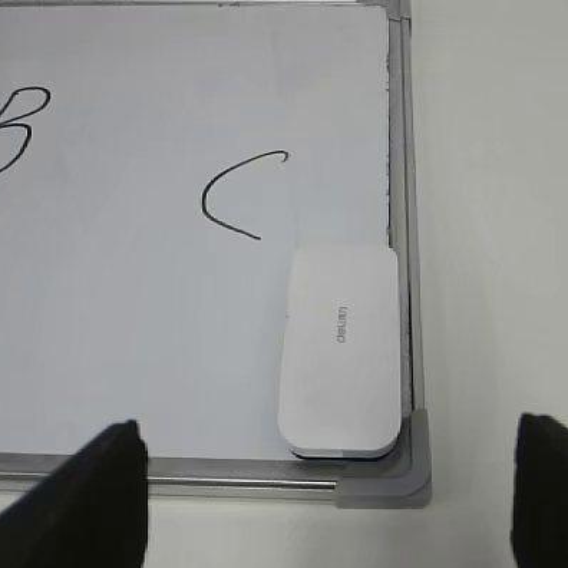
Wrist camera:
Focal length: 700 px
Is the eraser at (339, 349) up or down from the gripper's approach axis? Down.
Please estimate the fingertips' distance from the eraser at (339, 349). 24.4cm.
